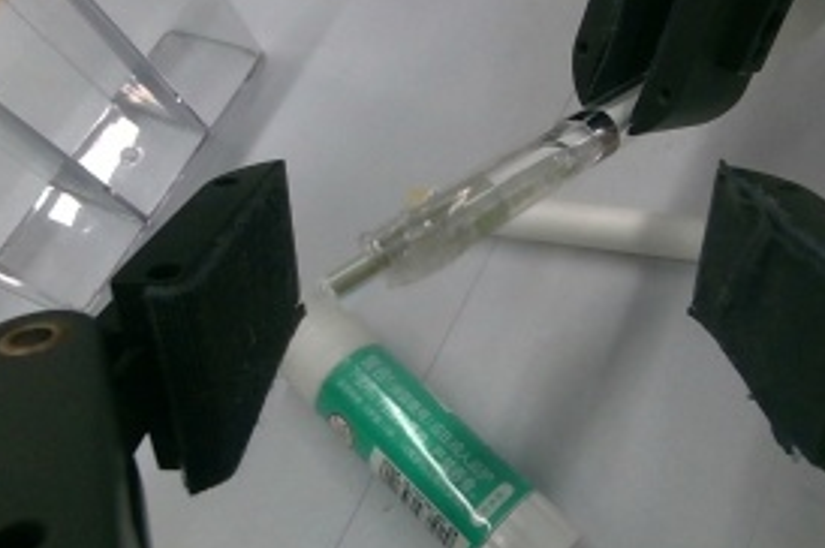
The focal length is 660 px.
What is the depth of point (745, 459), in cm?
16.1
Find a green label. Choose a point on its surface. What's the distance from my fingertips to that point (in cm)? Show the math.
Where the fingertips would meet: pixel (483, 242), depth ≈ 10.8 cm
Green label: pixel (456, 486), depth ≈ 14.9 cm
Ahead = object depth - fingertip depth = 14.9 - 10.8 = 4.1 cm
Right of the fingertips ≈ -0.4 cm
Down from the fingertips ≈ 5.4 cm
Straight-line distance = √(ahead² + right² + down²) = √(4.1² + (-0.4)² + 5.4²) = 6.8 cm
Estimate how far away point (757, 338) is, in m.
0.095
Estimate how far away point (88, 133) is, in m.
0.204
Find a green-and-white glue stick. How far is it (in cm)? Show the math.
Position in the image: (492, 519)
Edges: (387, 484), (455, 416)
Apparent span = √((455 - 387)² + (484 - 416)²) = 96 px
Real span ≈ 2.3 cm
Depth = focal length · real span / apparent span = 660 · 2.3 / 96 = 15.8 cm
